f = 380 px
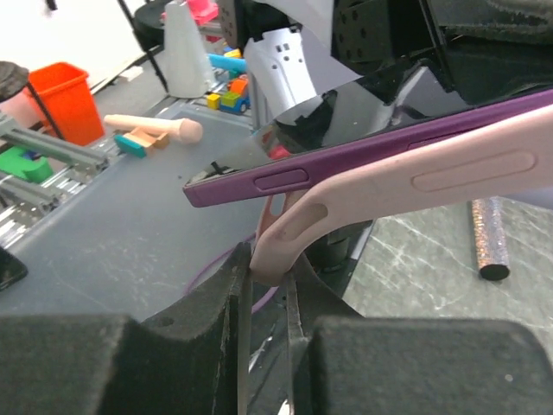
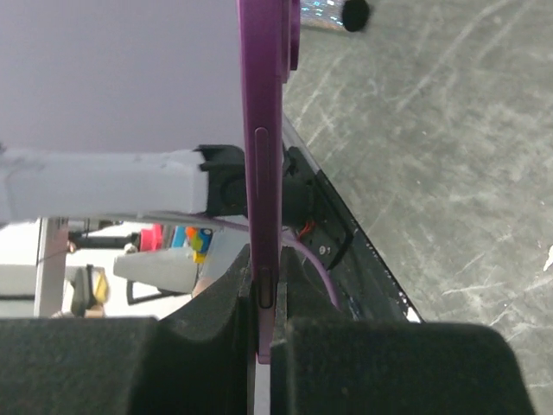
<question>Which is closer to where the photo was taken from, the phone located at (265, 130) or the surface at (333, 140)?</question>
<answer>The phone located at (265, 130)</answer>
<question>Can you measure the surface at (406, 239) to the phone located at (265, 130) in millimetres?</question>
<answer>Approx. 287 millimeters</answer>
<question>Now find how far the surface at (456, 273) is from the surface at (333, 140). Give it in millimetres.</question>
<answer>Approx. 234 millimeters</answer>
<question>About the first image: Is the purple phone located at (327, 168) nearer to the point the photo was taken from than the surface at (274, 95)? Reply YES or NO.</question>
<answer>YES</answer>
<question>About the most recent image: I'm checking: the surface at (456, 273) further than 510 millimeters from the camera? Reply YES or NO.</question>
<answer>NO</answer>
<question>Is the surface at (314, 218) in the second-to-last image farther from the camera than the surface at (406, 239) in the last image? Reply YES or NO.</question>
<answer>NO</answer>
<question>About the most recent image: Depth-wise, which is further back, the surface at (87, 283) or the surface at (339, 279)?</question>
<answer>The surface at (87, 283)</answer>
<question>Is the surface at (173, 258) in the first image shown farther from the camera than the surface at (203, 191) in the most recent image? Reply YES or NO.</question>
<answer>YES</answer>
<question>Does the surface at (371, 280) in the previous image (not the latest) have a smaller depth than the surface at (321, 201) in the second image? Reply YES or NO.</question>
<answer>NO</answer>
